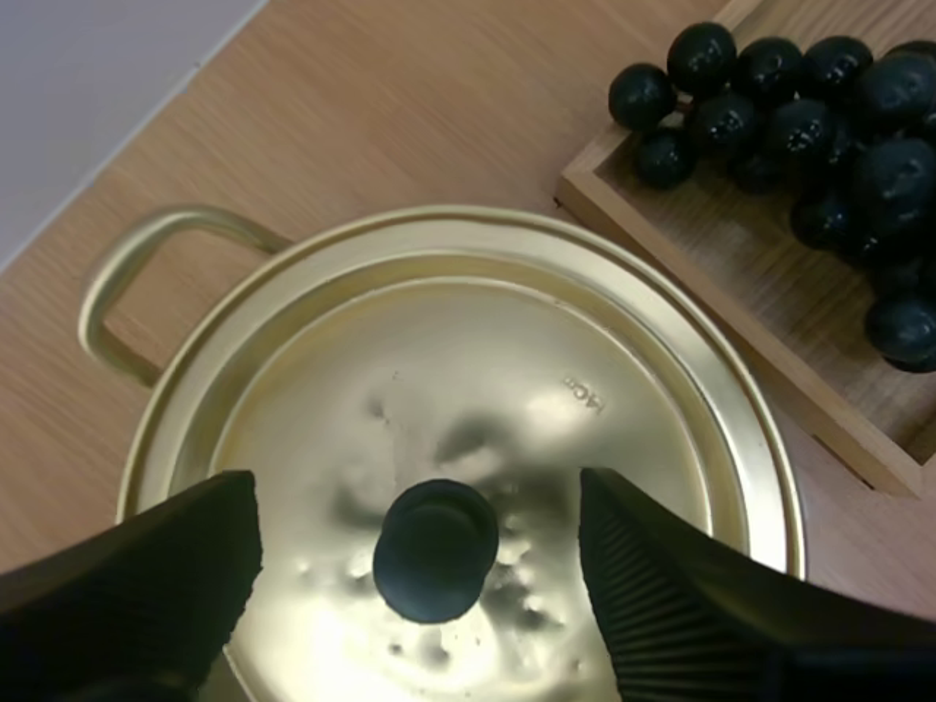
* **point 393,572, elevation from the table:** 10.1 centimetres.
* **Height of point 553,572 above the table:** 7.5 centimetres.
